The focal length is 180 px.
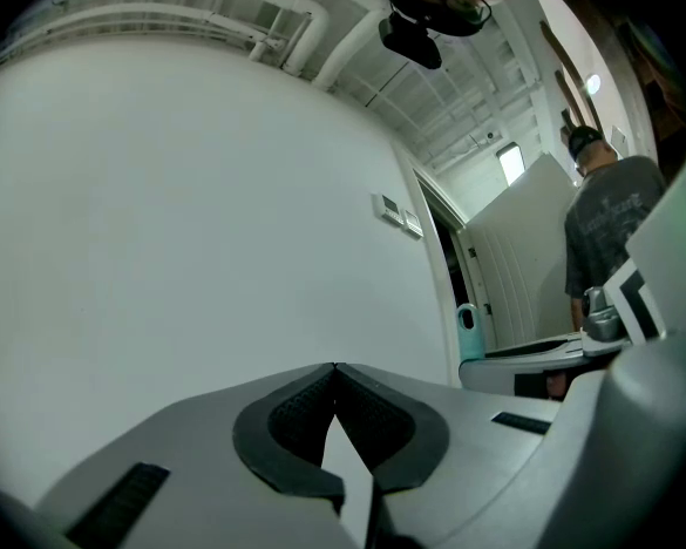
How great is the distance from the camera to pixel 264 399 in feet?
0.192

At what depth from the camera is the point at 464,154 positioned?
3.916 feet

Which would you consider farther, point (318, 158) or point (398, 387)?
point (318, 158)

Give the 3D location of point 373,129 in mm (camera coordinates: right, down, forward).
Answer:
(163, -742, 756)

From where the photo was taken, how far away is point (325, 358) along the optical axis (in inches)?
9.13

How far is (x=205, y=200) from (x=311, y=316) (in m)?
0.224

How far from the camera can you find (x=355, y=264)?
33.1 centimetres

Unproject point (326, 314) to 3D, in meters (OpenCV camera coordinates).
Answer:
(-0.024, 0.060, 0.258)

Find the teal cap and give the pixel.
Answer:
[468, 333]

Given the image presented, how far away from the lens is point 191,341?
0.144 m

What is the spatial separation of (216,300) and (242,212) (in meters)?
0.132

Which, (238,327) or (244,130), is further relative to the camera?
(244,130)

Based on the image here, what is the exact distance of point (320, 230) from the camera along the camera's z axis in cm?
30.8

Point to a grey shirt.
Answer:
(609,228)

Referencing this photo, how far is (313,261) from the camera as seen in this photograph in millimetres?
276

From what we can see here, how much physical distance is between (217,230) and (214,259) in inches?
1.68

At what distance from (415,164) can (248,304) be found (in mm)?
1072

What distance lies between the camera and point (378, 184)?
51.4 cm

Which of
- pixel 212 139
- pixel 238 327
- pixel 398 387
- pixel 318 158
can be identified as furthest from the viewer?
pixel 318 158
